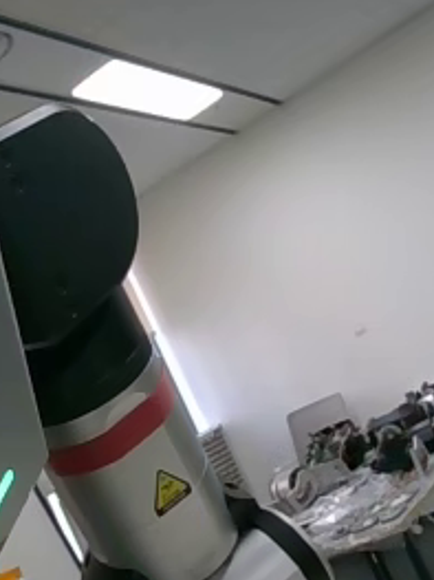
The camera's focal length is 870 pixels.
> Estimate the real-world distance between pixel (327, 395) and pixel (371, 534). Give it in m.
3.28
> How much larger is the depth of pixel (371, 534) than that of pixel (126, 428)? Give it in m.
1.98
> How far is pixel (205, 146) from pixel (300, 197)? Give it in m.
0.77
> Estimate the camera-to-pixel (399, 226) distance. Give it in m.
5.44
